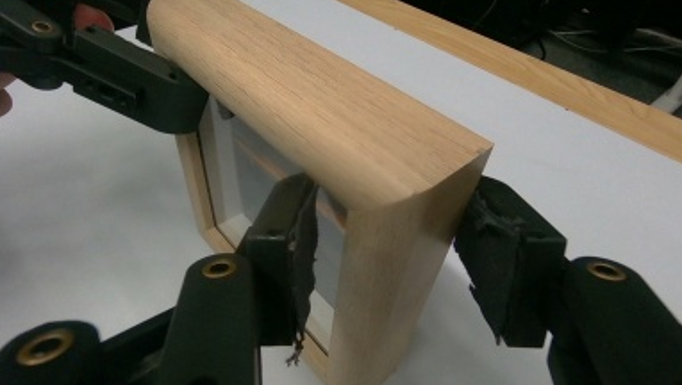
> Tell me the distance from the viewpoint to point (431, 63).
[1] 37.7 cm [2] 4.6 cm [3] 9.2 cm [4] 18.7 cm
[1] 37.7 cm
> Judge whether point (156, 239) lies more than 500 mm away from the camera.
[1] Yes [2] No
[2] No
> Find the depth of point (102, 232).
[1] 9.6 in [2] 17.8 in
[1] 9.6 in
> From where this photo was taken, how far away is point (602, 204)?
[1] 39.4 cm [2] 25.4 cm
[2] 25.4 cm
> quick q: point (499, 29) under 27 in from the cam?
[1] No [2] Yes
[1] No
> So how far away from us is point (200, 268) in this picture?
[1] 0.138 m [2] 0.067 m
[2] 0.067 m
